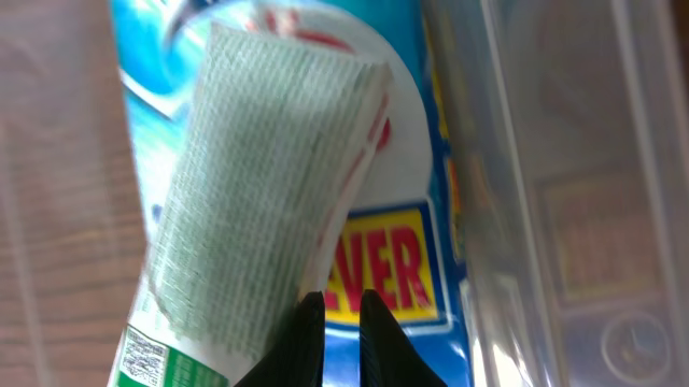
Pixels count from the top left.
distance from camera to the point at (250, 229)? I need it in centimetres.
8.5 centimetres
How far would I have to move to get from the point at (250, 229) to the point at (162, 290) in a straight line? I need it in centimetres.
2.8 centimetres
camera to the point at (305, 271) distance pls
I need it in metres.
0.088 metres
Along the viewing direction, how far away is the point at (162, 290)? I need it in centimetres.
8.8 centimetres
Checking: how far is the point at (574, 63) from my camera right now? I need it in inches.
5.0 inches
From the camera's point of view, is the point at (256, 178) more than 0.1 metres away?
No
